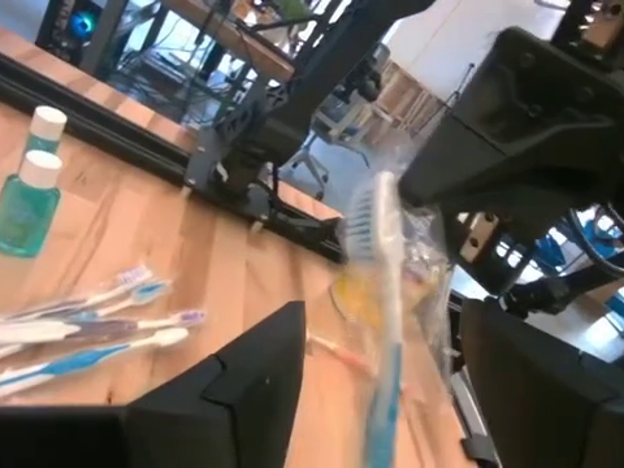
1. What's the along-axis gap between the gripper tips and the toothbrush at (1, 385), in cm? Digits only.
11.5
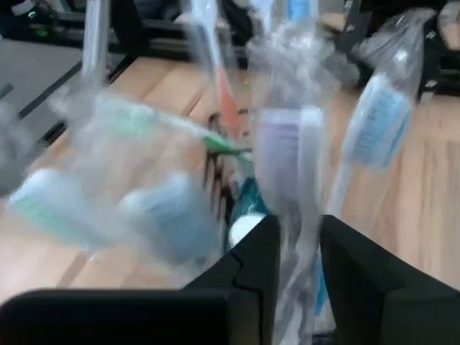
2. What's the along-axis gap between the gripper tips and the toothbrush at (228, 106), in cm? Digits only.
12.2
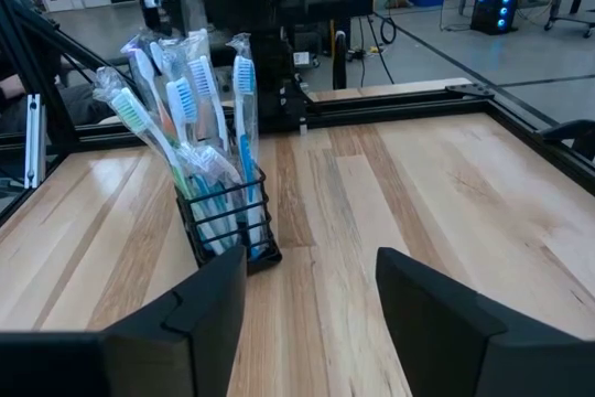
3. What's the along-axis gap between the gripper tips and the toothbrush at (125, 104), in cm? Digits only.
16.0
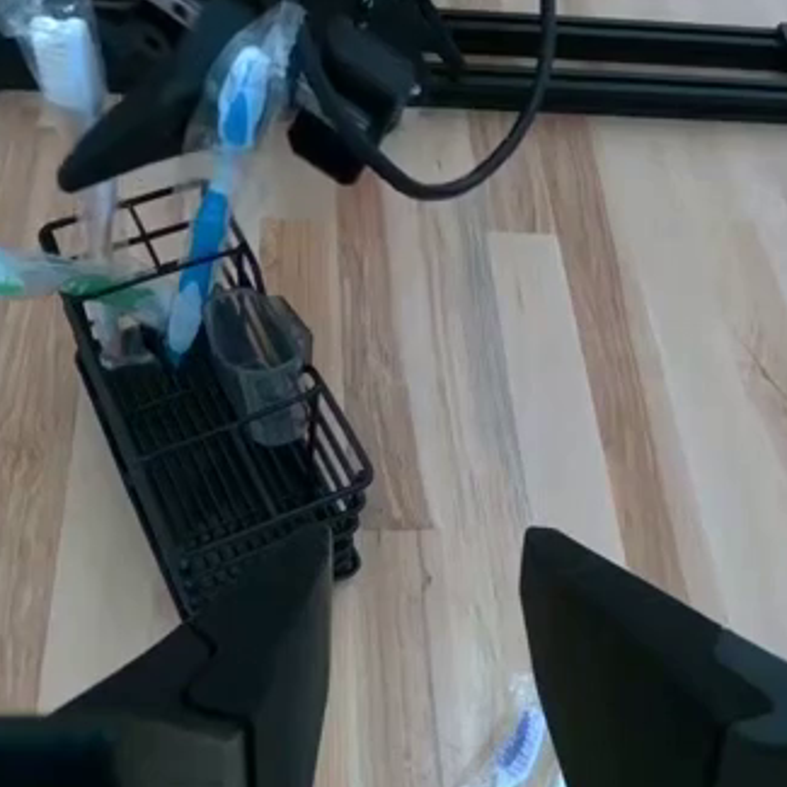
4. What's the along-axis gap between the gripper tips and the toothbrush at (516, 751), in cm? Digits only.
16.1
